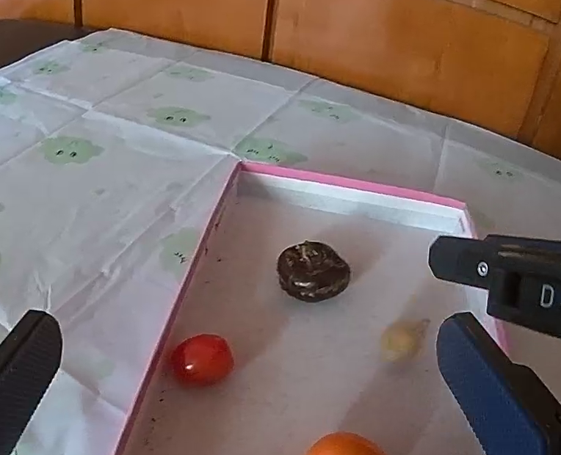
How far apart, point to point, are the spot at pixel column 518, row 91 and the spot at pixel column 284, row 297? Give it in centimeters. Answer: 43.5
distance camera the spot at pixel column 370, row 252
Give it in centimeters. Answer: 32.6
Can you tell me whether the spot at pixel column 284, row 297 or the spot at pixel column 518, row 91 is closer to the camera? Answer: spot at pixel column 284, row 297
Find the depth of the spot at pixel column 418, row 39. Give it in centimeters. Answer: 52.1
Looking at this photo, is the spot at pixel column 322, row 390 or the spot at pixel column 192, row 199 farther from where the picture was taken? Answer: spot at pixel column 192, row 199
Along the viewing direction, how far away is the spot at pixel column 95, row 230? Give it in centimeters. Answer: 30.8
